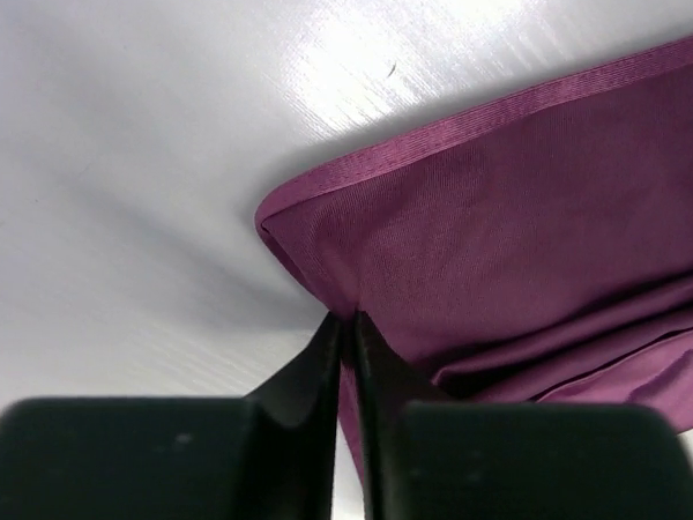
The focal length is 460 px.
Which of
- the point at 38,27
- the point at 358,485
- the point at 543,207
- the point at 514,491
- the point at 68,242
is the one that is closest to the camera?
the point at 514,491

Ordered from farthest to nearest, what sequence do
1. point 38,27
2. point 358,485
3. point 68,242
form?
point 358,485 → point 68,242 → point 38,27

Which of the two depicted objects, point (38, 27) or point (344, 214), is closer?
point (38, 27)

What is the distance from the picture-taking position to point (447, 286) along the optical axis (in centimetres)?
15.5

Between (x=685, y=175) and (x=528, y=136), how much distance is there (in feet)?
0.209

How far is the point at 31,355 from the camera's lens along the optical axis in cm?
13.7

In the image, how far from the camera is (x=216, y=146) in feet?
0.398

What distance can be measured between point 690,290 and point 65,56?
217 mm

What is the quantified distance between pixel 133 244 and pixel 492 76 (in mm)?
111

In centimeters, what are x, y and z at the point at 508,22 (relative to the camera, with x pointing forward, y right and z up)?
(12.1, 4.4, 6.4)

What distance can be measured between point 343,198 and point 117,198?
0.062 m

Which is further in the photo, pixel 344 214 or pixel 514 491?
pixel 344 214

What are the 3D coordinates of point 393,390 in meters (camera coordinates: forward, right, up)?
(0.084, 0.009, -0.024)

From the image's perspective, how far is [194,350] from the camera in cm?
14.7

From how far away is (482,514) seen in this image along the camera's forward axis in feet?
0.095

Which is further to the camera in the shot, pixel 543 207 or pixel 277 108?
pixel 543 207

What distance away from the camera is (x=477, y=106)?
0.423 ft

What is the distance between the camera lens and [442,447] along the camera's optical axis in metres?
0.032

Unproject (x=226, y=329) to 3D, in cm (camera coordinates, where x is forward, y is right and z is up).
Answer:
(14.6, -3.8, -2.2)

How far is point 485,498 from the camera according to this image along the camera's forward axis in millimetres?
29

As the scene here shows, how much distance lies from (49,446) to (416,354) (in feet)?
0.468

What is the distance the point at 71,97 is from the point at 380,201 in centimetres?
8.4

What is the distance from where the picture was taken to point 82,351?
5.50 inches
